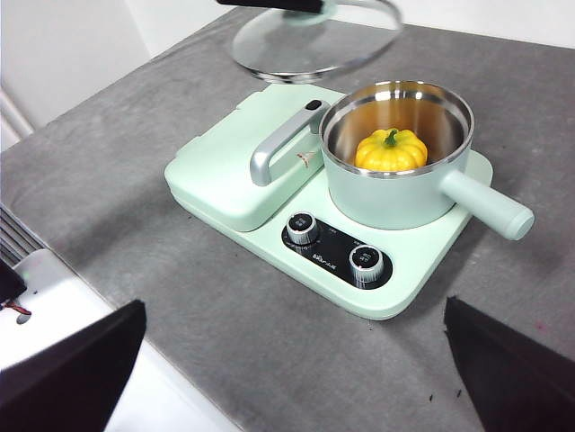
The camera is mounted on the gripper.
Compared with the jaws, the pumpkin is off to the right.
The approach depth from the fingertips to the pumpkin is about 34.0 cm.
